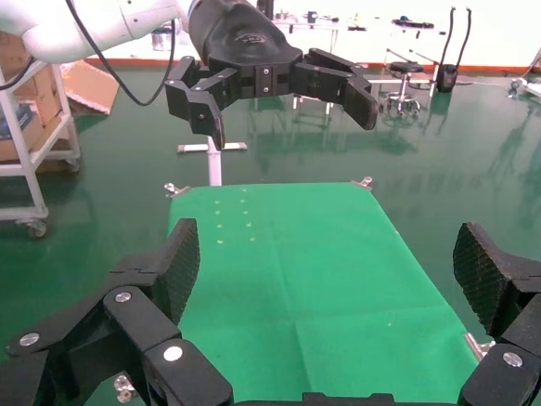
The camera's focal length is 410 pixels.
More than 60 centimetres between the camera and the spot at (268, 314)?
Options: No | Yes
Yes
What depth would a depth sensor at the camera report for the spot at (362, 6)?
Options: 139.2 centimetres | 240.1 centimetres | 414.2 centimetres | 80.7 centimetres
414.2 centimetres
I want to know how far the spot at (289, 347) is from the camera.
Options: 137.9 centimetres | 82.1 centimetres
82.1 centimetres
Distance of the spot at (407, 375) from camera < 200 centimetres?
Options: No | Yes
Yes
